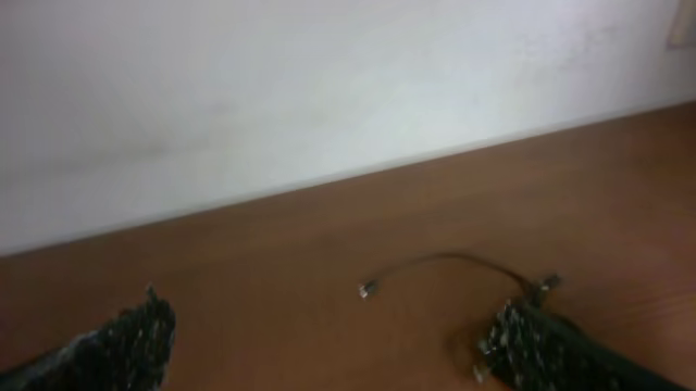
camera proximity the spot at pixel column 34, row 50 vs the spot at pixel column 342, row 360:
The spot at pixel column 342, row 360.
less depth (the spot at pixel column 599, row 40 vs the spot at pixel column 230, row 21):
The spot at pixel column 230, row 21.
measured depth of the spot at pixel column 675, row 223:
47.1cm.
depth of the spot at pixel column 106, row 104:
52.7cm.
